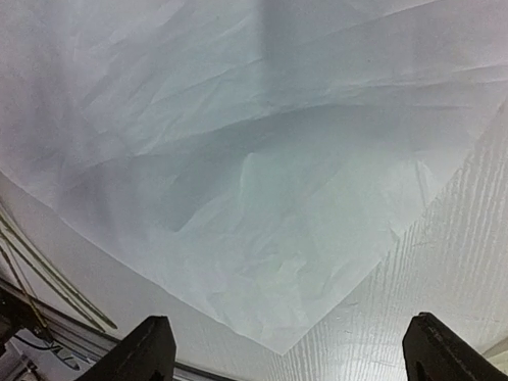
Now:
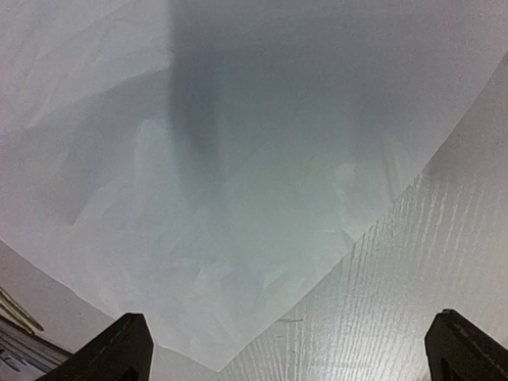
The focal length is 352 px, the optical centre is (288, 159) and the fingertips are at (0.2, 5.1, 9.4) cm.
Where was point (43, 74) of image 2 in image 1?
[157, 114]
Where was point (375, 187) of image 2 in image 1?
[413, 198]
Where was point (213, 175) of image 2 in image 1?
[301, 192]
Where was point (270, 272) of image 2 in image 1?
[336, 262]
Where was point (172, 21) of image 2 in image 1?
[271, 84]
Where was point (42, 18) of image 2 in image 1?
[156, 72]
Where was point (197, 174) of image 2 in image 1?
[289, 191]
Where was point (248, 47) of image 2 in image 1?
[326, 105]
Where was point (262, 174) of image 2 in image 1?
[336, 190]
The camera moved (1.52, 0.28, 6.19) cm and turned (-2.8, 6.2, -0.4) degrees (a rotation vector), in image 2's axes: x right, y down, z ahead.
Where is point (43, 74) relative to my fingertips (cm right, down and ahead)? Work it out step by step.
In image 1: (157, 114)
Lens distortion: too large to triangulate
Depth by eye ~ 14.5 cm
Right of the camera ~ -12.4 cm
Down from the camera ~ -4.3 cm
Offset = (right, down, depth) - fingertips = (-12.4, -4.3, 14.5) - (0.2, 5.1, 9.4) = (-12.6, -9.4, 5.1) cm
Would the fingertips close on that exact spot? no
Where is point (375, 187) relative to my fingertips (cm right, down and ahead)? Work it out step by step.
In image 1: (413, 198)
Lens distortion: small
Corrected for the turn = (413, 198) rotated by (2.8, -6.2, 0.4) degrees = (371, 180)
Shift in y = 180 - 187 = -7 px, too small to triangulate
Depth by eye ~ 13.5 cm
Right of the camera = (x - centre x) * depth / focal length = (375 - 288) * 13.5 / 352 = 3.3 cm
Down from the camera = (y - centre y) * depth / focal length = (187 - 159) * 13.5 / 352 = 1.1 cm
Offset = (right, down, depth) - fingertips = (3.3, 1.1, 13.5) - (0.2, 5.1, 9.4) = (3.1, -4.0, 4.1) cm
Would the fingertips close on that exact spot? no
